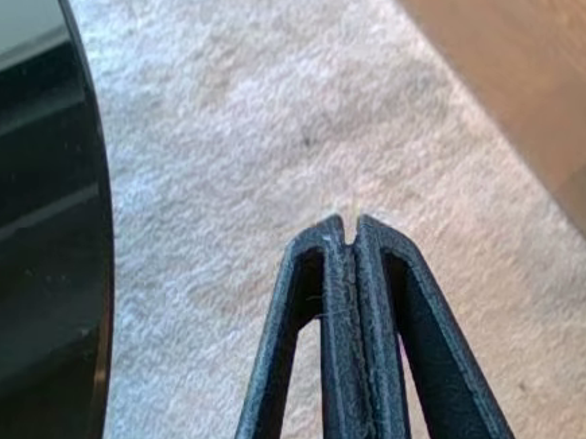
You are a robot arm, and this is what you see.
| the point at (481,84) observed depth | 95.0 cm |
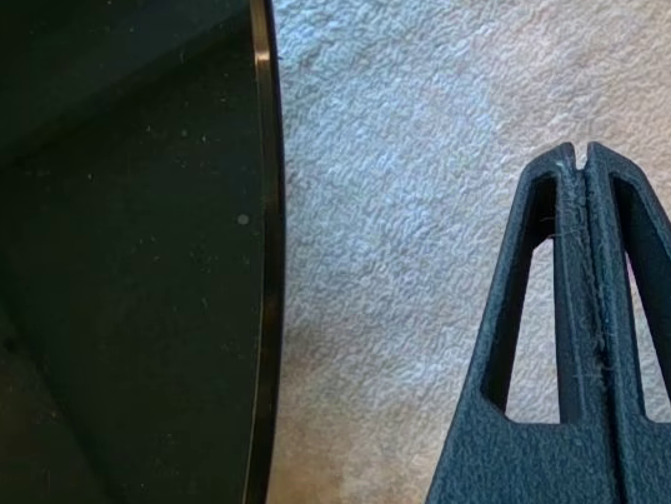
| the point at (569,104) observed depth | 61.5 cm |
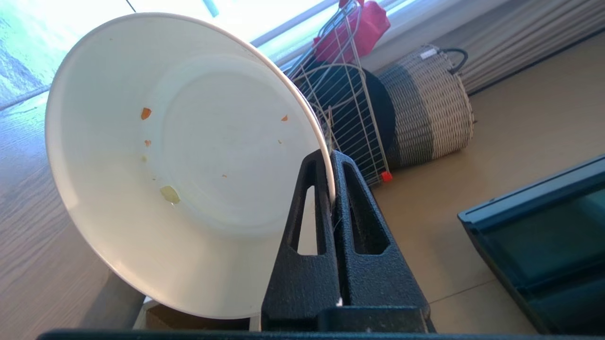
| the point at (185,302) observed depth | 16.0 cm |
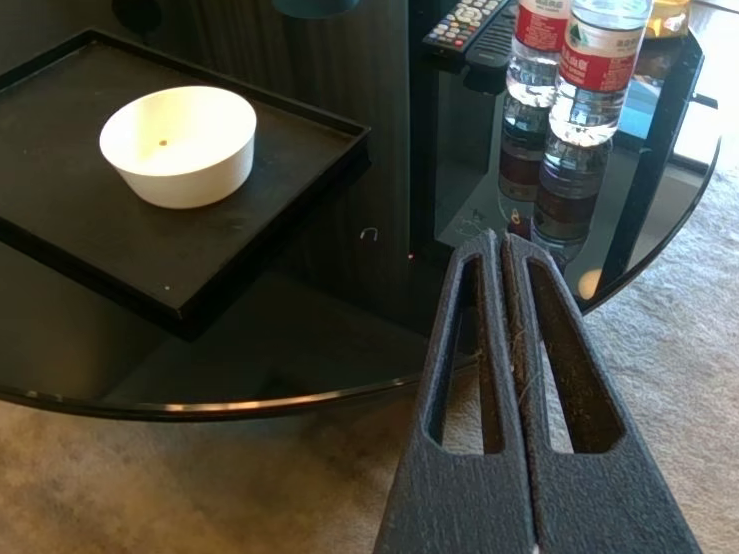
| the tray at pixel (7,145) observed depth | 60.8 cm |
